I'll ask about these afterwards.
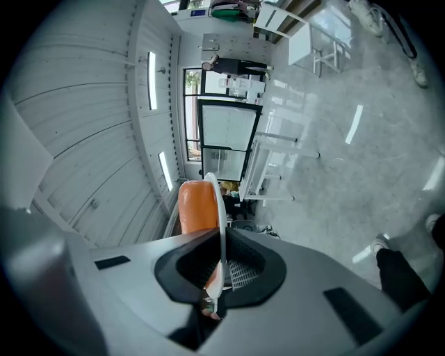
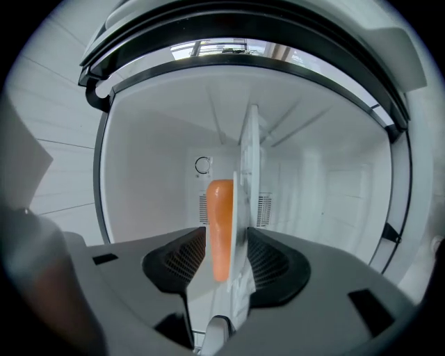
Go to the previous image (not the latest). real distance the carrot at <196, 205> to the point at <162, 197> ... 10.7 feet
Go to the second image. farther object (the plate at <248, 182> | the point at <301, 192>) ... the point at <301, 192>
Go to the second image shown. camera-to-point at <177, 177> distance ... 0.8 feet
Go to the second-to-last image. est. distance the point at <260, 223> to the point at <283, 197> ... 4.7 feet
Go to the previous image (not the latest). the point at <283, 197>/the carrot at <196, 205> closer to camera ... the carrot at <196, 205>
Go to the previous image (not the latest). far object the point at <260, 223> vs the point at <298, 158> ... the point at <260, 223>
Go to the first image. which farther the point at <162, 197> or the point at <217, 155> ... the point at <162, 197>
